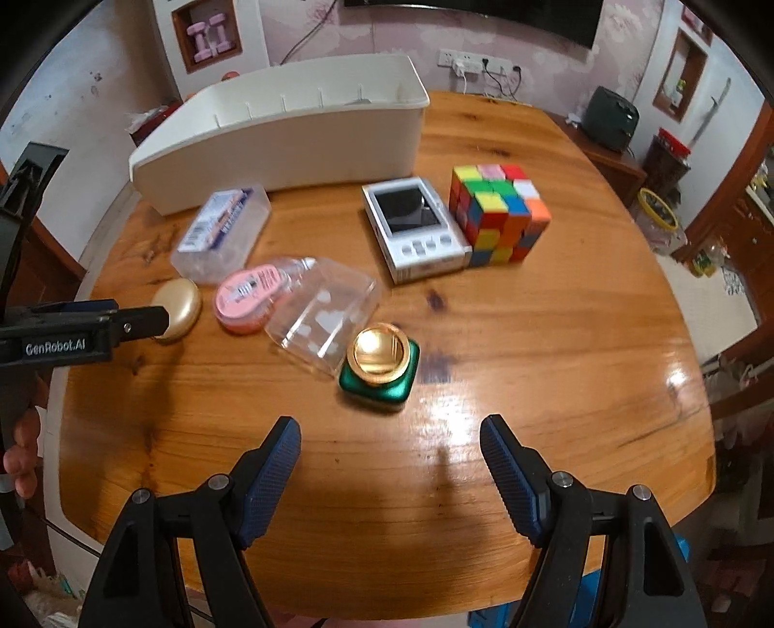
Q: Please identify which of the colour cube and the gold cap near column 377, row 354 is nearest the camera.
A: the gold cap
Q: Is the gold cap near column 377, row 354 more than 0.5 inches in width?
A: yes
